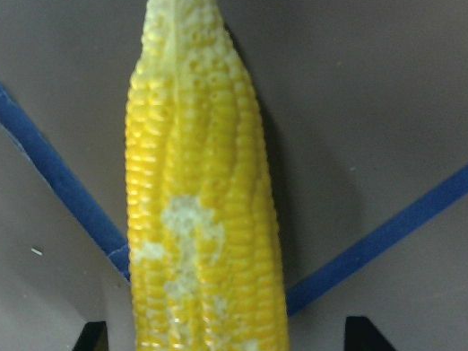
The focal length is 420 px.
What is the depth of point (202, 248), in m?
0.115
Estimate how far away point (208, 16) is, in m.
0.120
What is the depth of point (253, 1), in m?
0.147
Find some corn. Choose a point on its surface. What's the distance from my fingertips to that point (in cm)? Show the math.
Where the fingertips would meet: pixel (223, 331), depth ≈ 16.0 cm
Corn: pixel (203, 233), depth ≈ 11.5 cm
Ahead = object depth - fingertip depth = 11.5 - 16.0 = -4.5 cm
Right of the fingertips ≈ -0.9 cm
Down from the fingertips ≈ -4.3 cm
Total distance = √(ahead² + right² + down²) = √((-4.5)² + (-0.9)² + (-4.3)²) = 6.3 cm
